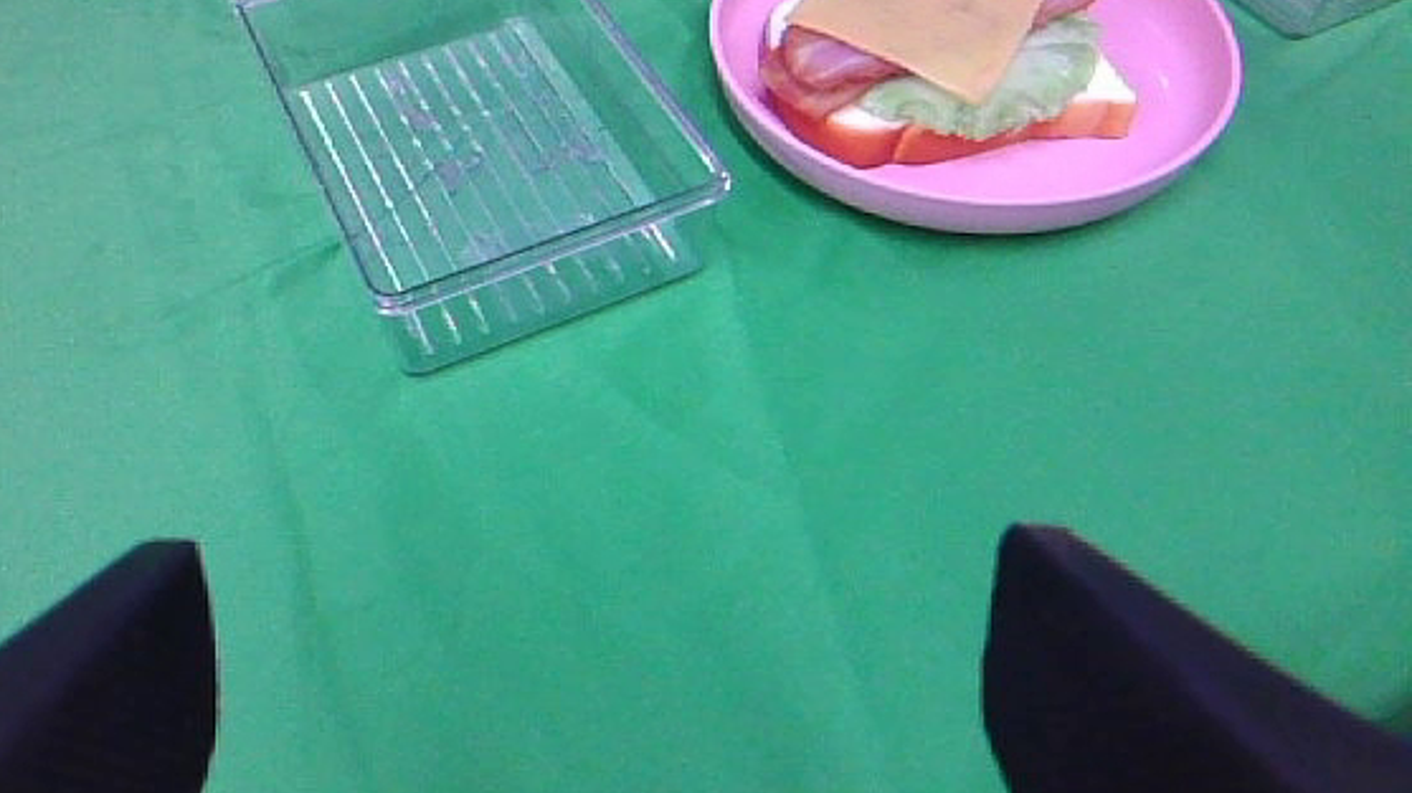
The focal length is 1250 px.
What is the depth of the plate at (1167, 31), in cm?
49.8
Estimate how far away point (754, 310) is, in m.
0.46
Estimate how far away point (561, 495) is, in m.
0.41
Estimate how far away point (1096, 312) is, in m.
0.46
